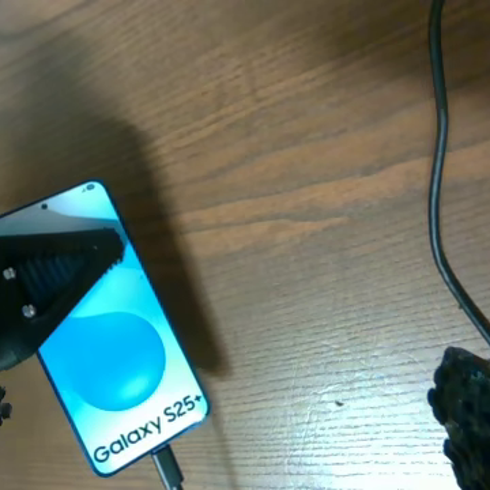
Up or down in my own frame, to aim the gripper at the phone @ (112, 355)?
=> down
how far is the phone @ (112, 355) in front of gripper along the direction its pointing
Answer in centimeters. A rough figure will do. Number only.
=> 13
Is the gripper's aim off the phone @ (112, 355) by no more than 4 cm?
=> No
